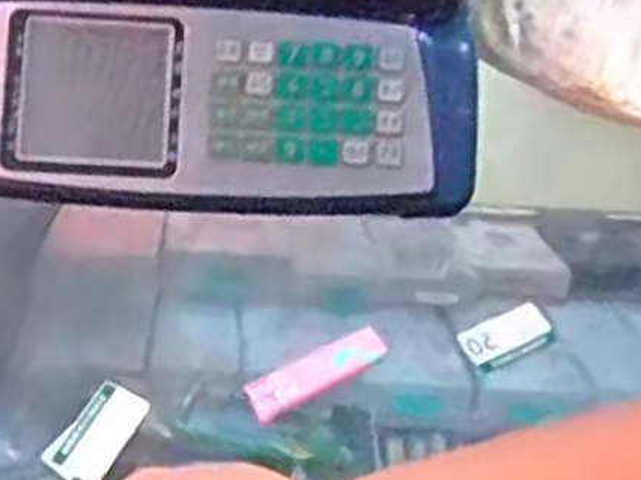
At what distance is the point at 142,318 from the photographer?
80.4cm

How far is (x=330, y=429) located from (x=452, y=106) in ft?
0.894

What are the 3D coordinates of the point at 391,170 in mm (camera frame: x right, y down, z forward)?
(42, -41, 621)

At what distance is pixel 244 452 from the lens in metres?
0.712

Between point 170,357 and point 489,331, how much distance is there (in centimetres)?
28.2

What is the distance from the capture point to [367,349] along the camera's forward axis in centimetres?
58.7

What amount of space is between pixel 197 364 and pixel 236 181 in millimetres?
232

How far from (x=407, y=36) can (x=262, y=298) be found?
0.336 m

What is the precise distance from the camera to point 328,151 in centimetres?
62.1

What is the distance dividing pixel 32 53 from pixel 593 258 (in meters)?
0.618

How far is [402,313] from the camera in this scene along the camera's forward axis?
919 mm

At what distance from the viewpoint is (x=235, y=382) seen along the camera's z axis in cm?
75.8

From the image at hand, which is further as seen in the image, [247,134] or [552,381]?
[552,381]

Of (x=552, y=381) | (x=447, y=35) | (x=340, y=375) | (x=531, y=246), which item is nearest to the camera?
(x=340, y=375)

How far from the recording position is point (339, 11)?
0.634m

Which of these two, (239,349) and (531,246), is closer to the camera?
(239,349)

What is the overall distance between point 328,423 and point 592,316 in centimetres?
29.1

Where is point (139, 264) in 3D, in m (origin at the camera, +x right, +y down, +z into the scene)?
(-0.146, 0.019, 0.833)

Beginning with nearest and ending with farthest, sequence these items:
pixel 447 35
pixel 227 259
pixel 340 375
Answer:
pixel 340 375 < pixel 447 35 < pixel 227 259

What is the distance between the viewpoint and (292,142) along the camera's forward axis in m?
0.620

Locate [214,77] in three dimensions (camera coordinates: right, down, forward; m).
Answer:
(-0.064, -0.097, 0.620)

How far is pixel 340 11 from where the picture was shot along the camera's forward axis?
0.634 m
